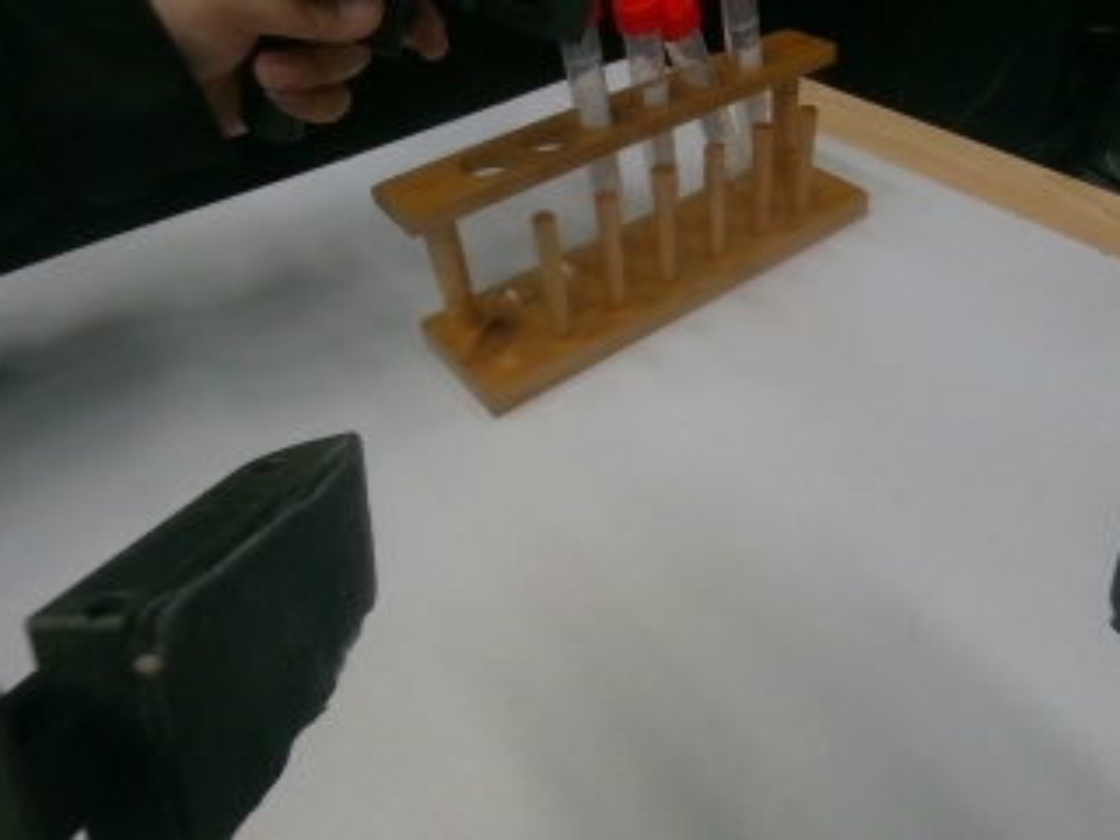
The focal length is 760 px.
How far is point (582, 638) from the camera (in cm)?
25.2
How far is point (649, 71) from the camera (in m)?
0.33
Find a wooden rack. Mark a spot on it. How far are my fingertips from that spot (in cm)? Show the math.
Where the fingertips would meet: at (723, 463), depth ~ 11.2 cm
Wooden rack: at (519, 334), depth ~ 34.4 cm
Forward = object depth - fingertip depth = 34.4 - 11.2 = 23.2 cm
Right of the fingertips ~ -7.4 cm
Down from the fingertips ~ -4.5 cm
Straight-line distance = sqrt(forward**2 + right**2 + down**2) = sqrt(23.2**2 + (-7.4)**2 + (-4.5)**2) = 24.8 cm
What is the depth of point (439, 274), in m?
0.33
